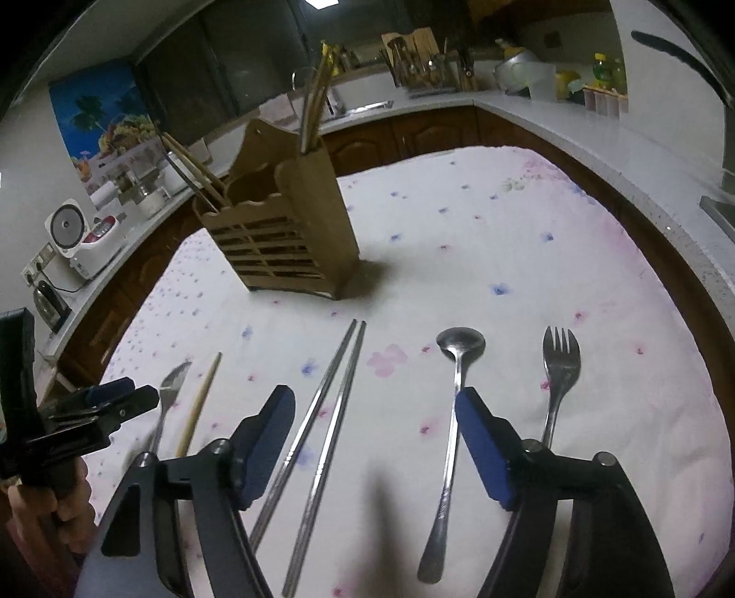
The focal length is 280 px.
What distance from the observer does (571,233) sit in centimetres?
24.0

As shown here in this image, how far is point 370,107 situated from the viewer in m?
1.220

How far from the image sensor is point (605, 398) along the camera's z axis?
0.133 m

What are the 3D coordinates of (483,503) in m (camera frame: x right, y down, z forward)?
(0.061, 0.104, 0.123)

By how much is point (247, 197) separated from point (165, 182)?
1.705m

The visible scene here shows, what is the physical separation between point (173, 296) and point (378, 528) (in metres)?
0.473

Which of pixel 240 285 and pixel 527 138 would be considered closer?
pixel 240 285

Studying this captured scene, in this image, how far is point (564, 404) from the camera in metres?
0.144

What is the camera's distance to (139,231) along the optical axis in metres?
1.004

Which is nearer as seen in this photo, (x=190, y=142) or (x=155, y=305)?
(x=155, y=305)

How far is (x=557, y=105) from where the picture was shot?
1.881ft

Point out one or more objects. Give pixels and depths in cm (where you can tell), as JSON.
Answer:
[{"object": "long-handled spoon", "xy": [453, 414]}, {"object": "white counter", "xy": [528, 110], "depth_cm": 53.3}, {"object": "slatted wooden utensil holder", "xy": [285, 248], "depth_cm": 24.8}, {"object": "rice cooker", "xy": [80, 239]}]

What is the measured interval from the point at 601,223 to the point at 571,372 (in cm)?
21.1

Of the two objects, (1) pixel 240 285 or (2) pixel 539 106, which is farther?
(2) pixel 539 106

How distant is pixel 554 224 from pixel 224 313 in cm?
40.0

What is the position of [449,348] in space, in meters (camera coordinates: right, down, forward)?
(0.055, 0.024, 0.200)

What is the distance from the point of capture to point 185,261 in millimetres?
499

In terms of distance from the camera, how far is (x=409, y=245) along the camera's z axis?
0.979 feet
